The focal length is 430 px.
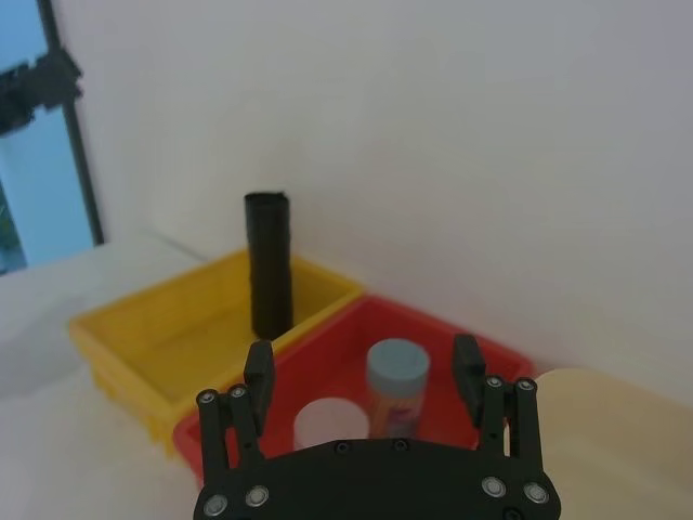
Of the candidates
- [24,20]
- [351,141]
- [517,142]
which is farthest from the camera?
[24,20]

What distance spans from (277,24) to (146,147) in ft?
1.125

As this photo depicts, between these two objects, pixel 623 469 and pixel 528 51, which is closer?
pixel 528 51

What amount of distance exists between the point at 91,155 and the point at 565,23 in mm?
808

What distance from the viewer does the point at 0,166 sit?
123.3cm

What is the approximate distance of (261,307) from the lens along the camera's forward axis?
0.455m

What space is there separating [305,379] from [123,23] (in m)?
0.559

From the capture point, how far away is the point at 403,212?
414 mm

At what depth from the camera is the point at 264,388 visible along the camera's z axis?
0.506ft

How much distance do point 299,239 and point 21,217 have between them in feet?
3.827

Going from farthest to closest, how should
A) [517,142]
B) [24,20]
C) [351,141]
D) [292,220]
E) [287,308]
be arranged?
[24,20], [292,220], [287,308], [351,141], [517,142]

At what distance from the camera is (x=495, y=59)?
1.032ft

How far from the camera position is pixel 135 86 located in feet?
2.057

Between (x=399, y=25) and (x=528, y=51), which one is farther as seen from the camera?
(x=399, y=25)

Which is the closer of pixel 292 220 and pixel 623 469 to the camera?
pixel 623 469

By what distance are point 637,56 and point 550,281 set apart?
0.169 m

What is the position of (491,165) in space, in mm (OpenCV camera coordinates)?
(116, -78, 347)

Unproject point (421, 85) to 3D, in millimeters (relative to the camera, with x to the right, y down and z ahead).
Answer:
(62, -148, 359)

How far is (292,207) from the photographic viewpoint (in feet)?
1.661

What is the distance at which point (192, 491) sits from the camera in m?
0.319

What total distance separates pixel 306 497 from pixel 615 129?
302mm

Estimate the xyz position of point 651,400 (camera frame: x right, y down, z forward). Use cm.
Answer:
(22.9, 10.6, 31.8)

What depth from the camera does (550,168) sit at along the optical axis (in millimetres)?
320
